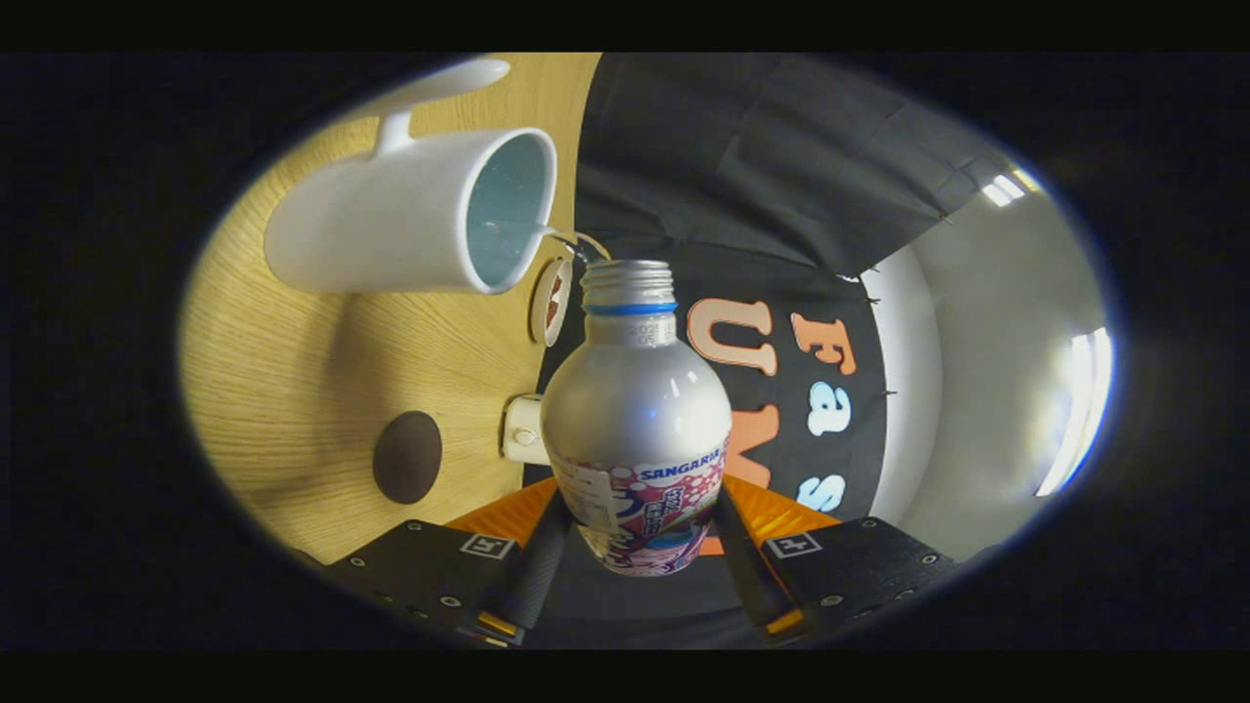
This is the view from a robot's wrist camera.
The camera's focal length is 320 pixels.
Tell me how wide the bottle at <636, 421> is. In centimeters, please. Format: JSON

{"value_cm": 6}

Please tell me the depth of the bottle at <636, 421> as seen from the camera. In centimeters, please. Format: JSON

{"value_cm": 9}

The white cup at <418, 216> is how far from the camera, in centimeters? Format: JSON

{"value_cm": 7}

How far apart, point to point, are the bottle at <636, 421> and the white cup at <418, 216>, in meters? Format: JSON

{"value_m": 0.09}

